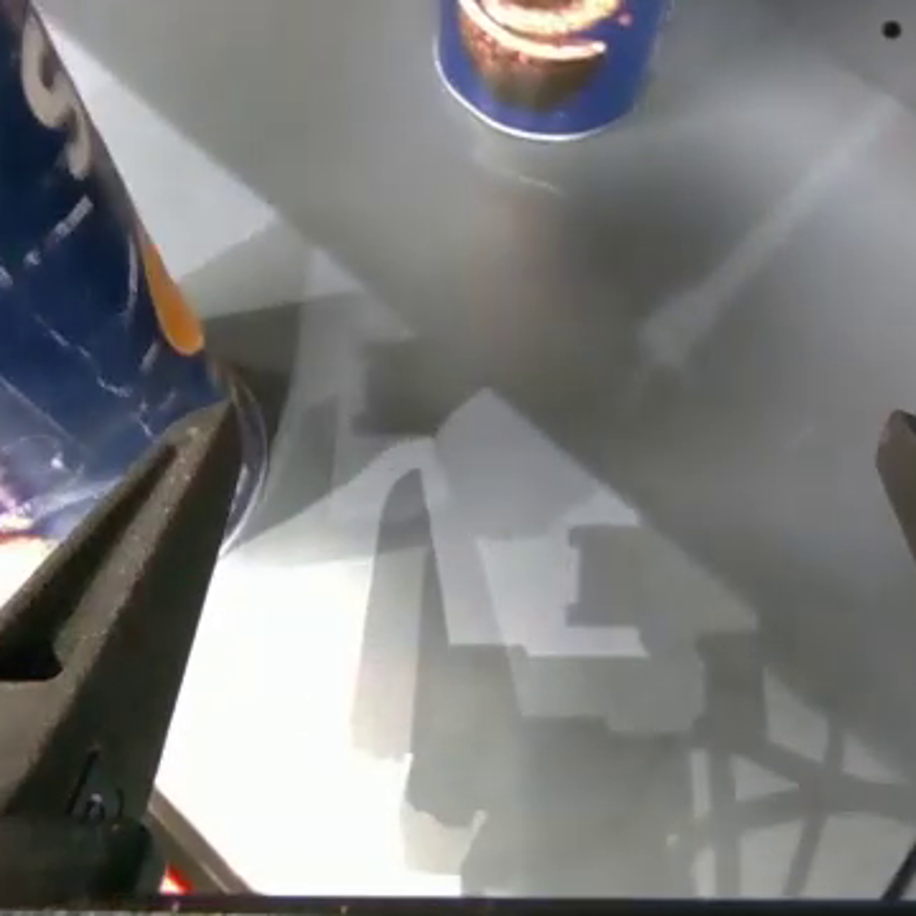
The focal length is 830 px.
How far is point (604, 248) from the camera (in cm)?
25.0
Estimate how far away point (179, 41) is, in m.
0.283
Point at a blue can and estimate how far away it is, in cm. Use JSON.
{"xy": [543, 59], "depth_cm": 22.8}
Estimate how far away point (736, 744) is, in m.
0.200
